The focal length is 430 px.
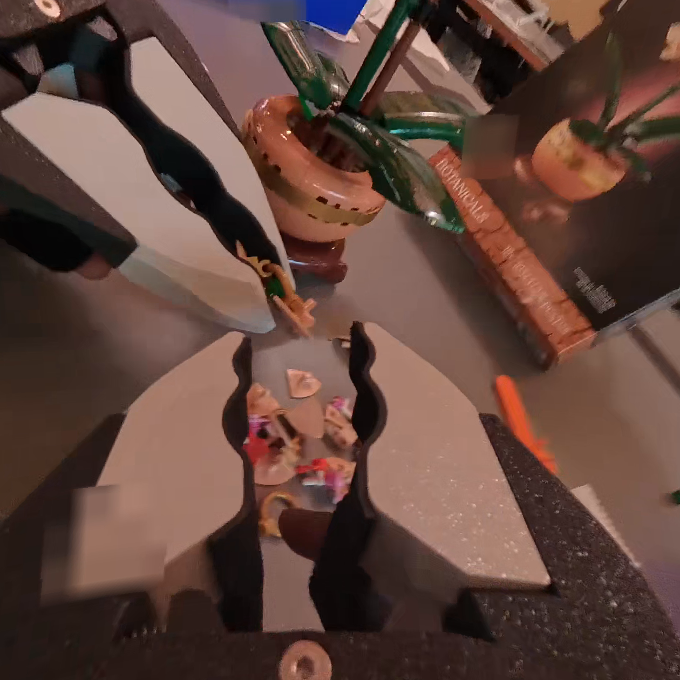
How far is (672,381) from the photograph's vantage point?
1.583 ft

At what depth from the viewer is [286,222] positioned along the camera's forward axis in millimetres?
222

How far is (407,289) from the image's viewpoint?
1.064 ft

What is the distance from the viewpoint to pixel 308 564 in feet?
0.553

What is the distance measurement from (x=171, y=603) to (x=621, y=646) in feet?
0.191

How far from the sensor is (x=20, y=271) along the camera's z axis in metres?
0.178

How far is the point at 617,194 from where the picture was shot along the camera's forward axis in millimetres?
313

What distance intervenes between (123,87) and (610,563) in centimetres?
16.3

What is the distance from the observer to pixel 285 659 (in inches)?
1.88

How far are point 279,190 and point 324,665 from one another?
19.5cm

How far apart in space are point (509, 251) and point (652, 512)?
0.693ft

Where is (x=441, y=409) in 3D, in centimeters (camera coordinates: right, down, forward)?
(2.1, 1.5, 9.5)

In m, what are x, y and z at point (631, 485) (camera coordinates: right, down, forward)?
(0.209, 0.107, 0.326)

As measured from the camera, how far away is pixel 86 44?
128 mm

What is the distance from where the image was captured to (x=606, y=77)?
33.1cm

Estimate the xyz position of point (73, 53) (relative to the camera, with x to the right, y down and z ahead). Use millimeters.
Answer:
(-79, -84, 129)

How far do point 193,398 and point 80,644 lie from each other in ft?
0.165
